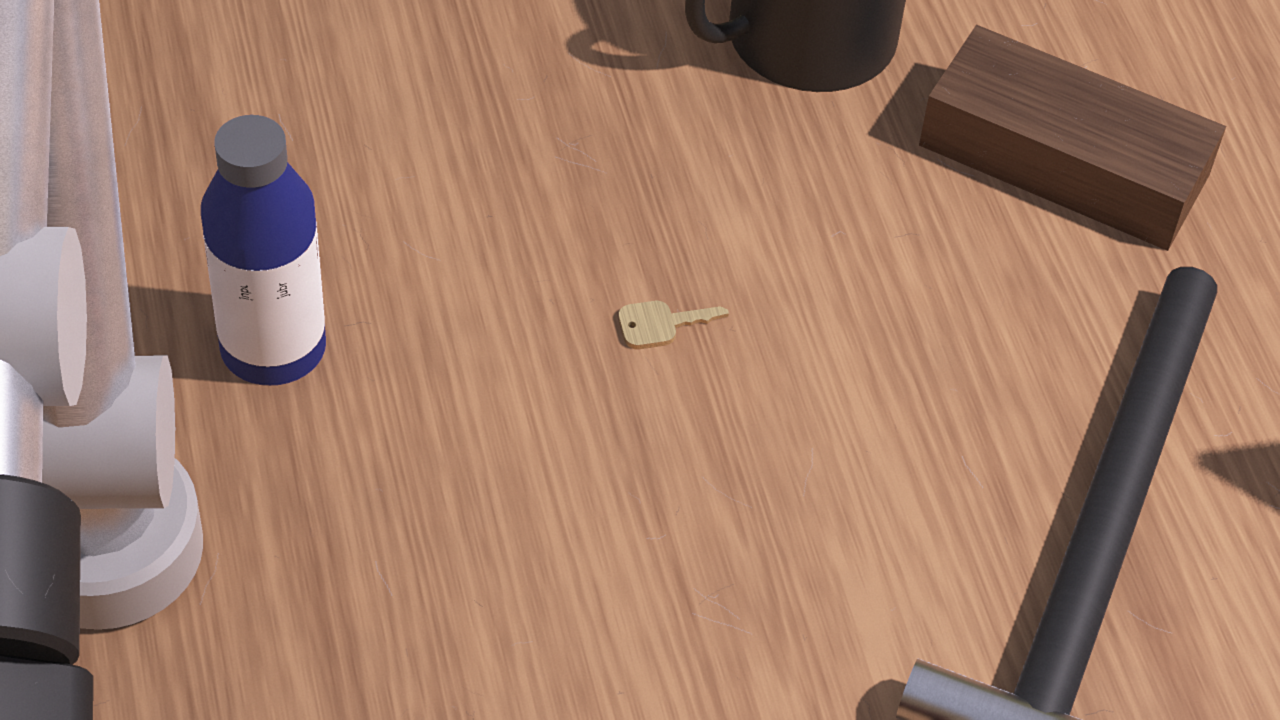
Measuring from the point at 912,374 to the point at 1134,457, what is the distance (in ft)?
0.38

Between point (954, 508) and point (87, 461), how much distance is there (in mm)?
389

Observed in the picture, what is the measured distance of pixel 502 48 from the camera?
1290 mm

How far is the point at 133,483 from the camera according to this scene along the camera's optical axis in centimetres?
99.8

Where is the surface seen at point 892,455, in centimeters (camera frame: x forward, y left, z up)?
(114.5, -11.6, -4.4)

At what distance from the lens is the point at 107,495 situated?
1002 millimetres

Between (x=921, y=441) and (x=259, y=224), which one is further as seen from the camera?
(x=921, y=441)

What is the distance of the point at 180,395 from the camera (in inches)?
45.11

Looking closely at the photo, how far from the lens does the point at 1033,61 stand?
4.108ft

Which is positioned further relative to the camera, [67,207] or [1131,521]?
[1131,521]

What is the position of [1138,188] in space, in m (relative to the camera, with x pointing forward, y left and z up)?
(1.208, -0.242, 0.083)

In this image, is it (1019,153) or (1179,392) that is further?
(1019,153)

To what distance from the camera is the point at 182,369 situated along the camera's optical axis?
1155mm

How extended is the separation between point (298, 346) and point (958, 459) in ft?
1.01

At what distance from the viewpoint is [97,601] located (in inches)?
41.21

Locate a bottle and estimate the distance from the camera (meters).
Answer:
(262, 256), 1.078 meters

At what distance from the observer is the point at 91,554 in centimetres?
104.9

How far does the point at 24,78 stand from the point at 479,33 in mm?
475
